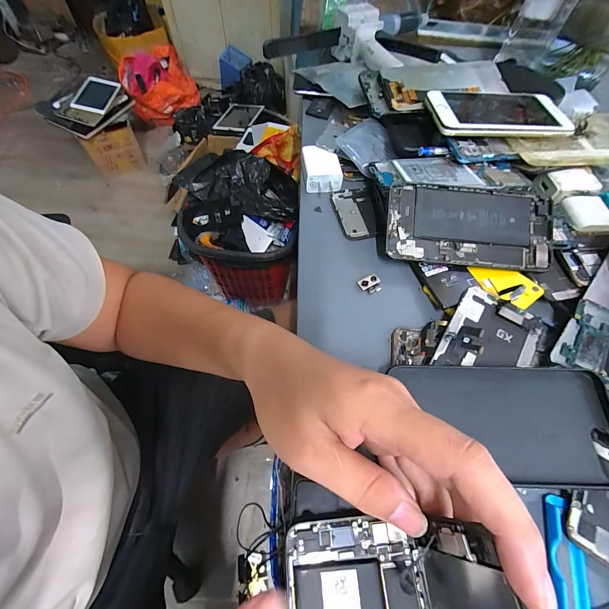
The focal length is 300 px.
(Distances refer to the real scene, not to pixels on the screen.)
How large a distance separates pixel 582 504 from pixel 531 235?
0.712 ft

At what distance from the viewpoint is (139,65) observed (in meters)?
1.365

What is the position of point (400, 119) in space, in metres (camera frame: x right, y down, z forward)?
(0.115, -0.222, 0.362)

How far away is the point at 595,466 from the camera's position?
20.7cm

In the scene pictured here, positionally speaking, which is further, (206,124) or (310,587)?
(206,124)

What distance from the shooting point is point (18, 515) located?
223 mm

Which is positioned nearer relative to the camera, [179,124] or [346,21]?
[346,21]

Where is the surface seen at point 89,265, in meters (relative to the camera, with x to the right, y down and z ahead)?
(-0.201, -0.036, 0.281)

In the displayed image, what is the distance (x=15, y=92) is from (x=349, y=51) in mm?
2275

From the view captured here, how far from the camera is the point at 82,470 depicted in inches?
10.45

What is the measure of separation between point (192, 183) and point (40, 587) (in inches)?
29.46

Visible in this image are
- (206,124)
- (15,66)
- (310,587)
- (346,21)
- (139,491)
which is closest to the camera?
(310,587)

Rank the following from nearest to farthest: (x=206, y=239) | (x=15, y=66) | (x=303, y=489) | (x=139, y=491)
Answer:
(x=303, y=489), (x=139, y=491), (x=206, y=239), (x=15, y=66)

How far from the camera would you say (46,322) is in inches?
9.55

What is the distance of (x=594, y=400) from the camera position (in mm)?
221

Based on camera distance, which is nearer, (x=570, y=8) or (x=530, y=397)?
(x=530, y=397)

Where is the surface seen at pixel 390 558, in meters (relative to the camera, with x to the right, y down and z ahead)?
(0.050, 0.148, 0.175)

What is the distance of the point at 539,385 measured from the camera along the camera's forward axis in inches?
8.96

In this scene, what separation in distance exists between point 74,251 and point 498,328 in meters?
0.381

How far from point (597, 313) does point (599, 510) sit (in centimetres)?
15.0

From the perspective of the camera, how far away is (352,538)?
180 millimetres

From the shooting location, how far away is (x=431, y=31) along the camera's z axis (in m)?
0.516

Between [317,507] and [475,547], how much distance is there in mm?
92
